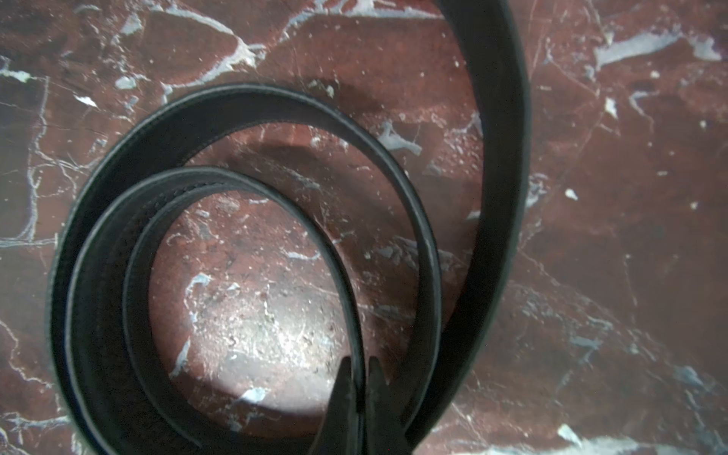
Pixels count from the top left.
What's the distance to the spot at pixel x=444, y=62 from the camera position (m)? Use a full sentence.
The spot at pixel x=444, y=62 lies at roughly 0.126 metres from the camera.
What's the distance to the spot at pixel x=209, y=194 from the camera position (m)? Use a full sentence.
The spot at pixel x=209, y=194 lies at roughly 0.137 metres from the camera.
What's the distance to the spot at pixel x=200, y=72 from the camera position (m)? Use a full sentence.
The spot at pixel x=200, y=72 lies at roughly 0.142 metres from the camera.
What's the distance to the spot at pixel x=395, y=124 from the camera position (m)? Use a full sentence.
The spot at pixel x=395, y=124 lies at roughly 0.128 metres from the camera.
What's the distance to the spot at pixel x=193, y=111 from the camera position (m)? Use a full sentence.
The spot at pixel x=193, y=111 lies at roughly 0.116 metres from the camera.
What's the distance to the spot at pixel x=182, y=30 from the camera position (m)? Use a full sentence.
The spot at pixel x=182, y=30 lies at roughly 0.144 metres from the camera.
